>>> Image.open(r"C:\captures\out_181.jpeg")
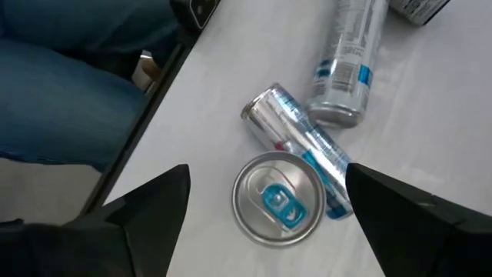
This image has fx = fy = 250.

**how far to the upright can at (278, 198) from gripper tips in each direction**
0 inches right, then 1 inch down, then 1 inch forward.

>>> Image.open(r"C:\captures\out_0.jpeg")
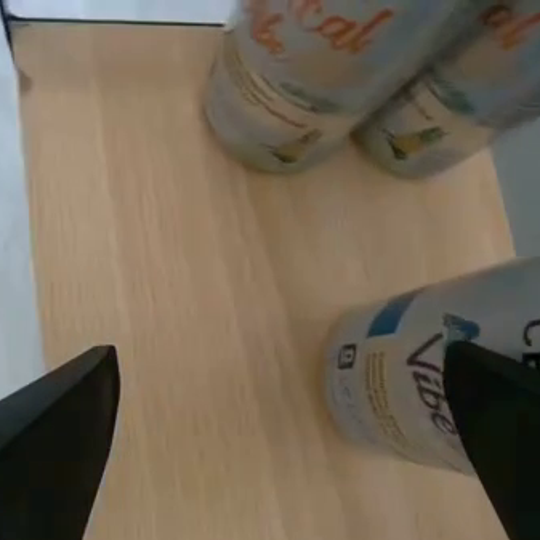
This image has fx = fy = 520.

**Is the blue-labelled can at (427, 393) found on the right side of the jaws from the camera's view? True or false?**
True.

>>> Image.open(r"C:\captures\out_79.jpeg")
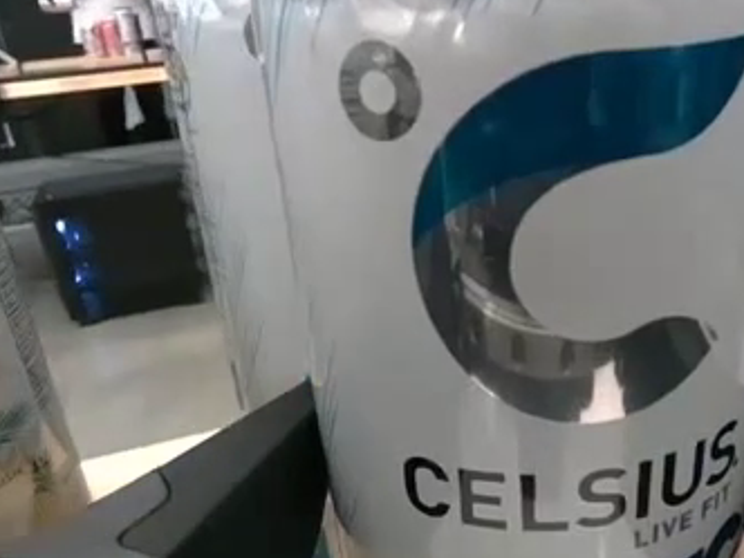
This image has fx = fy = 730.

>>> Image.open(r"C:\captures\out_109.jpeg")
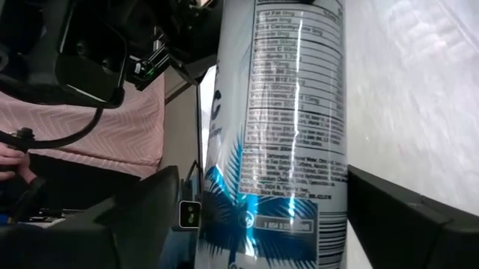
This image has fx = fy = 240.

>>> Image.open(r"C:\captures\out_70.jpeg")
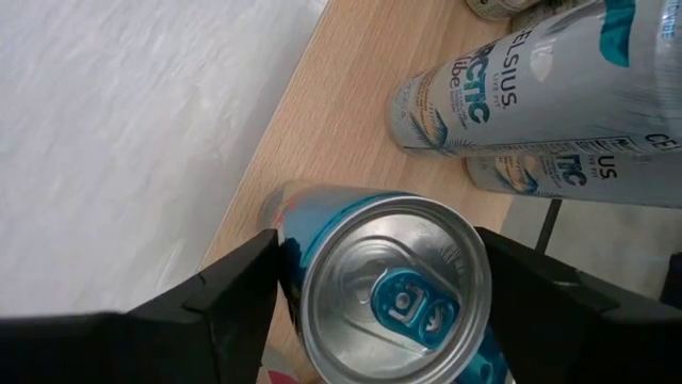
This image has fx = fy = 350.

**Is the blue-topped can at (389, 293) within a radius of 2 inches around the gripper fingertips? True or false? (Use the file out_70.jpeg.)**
True.

